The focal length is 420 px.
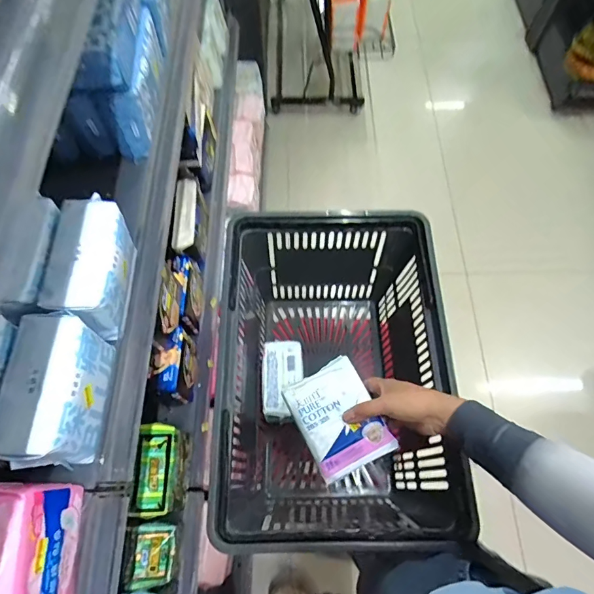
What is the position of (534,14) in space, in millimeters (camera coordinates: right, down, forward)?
(1197, -1421, 2105)

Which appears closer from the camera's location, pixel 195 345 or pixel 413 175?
pixel 195 345

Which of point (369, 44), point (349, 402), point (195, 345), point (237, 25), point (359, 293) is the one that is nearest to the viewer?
point (349, 402)

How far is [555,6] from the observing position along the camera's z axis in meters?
1.906

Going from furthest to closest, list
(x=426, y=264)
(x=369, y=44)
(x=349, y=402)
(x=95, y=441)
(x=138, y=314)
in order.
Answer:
(x=369, y=44) → (x=426, y=264) → (x=349, y=402) → (x=138, y=314) → (x=95, y=441)

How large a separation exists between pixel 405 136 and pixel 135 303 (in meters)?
1.454

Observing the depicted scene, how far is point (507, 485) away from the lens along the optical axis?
41.8cm

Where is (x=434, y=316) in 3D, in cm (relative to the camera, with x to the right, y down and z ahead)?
(20.1, 2.9, 61.0)

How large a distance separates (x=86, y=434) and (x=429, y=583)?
369 mm

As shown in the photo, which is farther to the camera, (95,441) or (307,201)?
(307,201)

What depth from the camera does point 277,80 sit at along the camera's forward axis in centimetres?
166.9

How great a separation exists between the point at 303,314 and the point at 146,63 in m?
0.518

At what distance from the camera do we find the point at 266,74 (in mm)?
1699

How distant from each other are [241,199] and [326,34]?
2.343 ft

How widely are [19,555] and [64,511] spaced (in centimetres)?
5.9

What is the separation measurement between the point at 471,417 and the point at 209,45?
94.9 cm

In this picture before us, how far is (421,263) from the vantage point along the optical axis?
650 mm

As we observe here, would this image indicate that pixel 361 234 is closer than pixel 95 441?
No

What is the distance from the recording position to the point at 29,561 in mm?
293

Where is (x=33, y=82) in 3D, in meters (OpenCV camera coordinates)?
(-0.175, -0.142, 0.277)

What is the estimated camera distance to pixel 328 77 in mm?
1593

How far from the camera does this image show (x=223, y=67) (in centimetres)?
104.3

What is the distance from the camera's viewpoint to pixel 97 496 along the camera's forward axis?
38.0 centimetres
